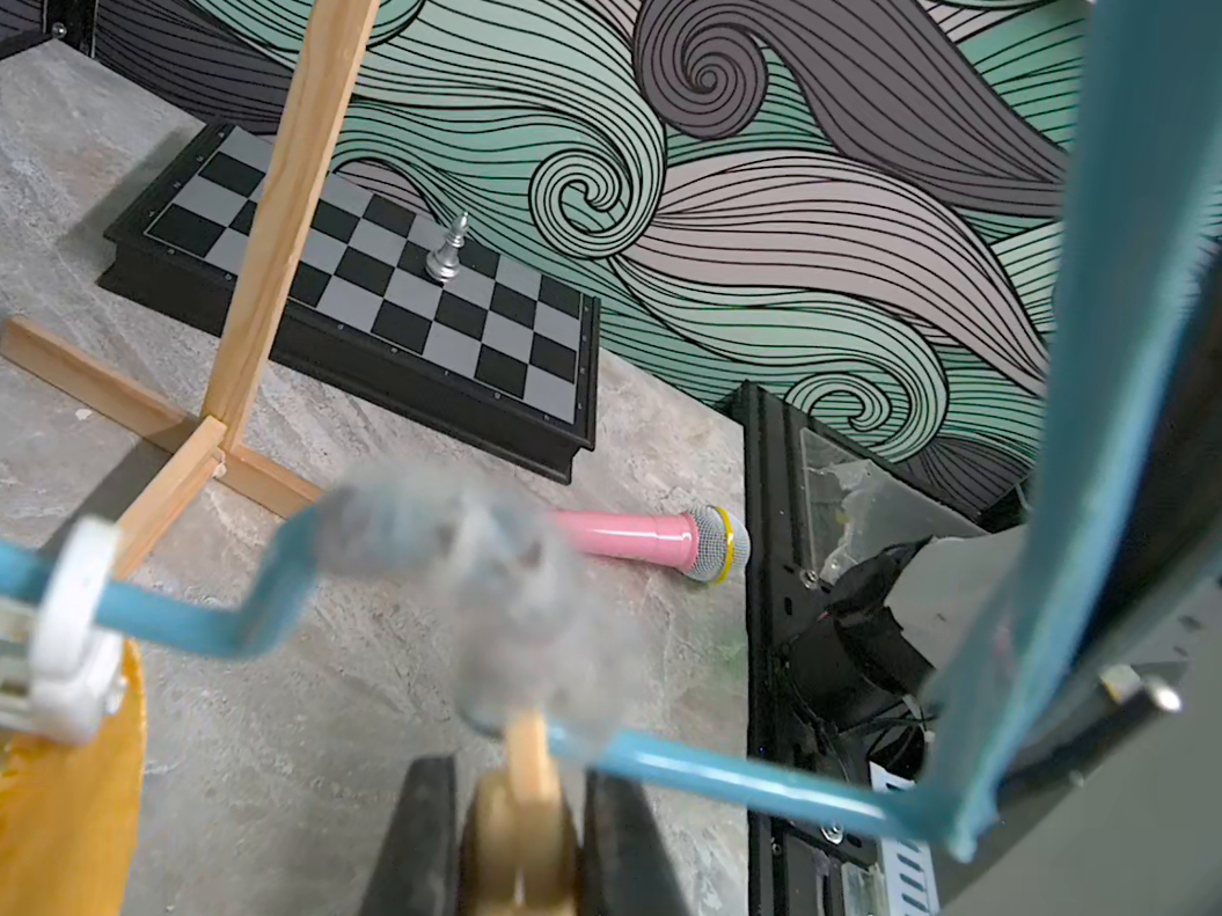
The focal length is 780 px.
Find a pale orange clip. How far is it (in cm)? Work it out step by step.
Location: (519, 859)
Edge pixels: (461, 873), (580, 873)
Size in pixels = 580 - 461 = 119 px
Physical size ≈ 1.1 cm
Distance = focal length · physical size / size in pixels = 780 · 1.1 / 119 = 7.2 cm
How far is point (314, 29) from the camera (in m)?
0.335
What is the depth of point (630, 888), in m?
0.067
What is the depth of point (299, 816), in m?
0.367
